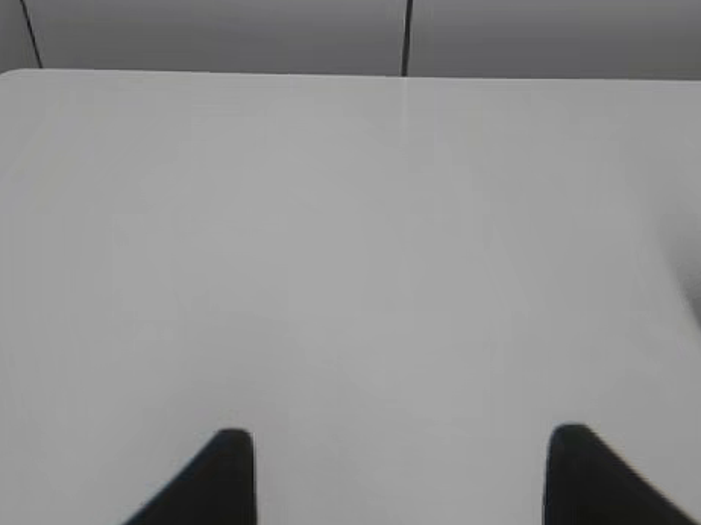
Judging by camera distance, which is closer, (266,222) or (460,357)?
(460,357)

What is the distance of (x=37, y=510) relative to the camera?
1.295 ft

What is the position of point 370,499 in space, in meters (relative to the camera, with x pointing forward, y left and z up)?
(0.400, -0.011, -0.127)

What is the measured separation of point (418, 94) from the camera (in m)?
0.720

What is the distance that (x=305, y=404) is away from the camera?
1.461 feet

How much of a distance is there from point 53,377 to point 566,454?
413mm

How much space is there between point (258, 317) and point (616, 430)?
23.5cm

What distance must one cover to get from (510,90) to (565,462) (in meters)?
0.670

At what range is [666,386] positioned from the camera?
1.517ft

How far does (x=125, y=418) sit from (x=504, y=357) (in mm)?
233

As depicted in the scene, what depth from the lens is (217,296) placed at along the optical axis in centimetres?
51.0

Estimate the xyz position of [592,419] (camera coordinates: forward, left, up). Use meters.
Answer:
(0.442, -0.145, -0.094)

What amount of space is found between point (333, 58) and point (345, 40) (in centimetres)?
2.5

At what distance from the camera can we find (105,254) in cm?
53.9

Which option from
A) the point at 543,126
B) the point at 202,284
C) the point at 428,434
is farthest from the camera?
the point at 543,126

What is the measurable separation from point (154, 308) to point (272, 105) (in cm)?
27.0

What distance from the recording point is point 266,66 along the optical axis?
0.823 metres

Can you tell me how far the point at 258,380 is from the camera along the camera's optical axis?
1.502 feet

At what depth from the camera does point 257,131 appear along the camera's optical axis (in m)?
0.664

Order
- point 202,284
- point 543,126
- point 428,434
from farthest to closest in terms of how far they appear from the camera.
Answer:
point 543,126
point 202,284
point 428,434

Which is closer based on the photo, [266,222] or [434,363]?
[434,363]

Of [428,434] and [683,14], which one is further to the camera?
[683,14]

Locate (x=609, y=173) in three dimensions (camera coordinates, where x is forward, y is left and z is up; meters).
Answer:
(0.632, -0.222, 0.076)
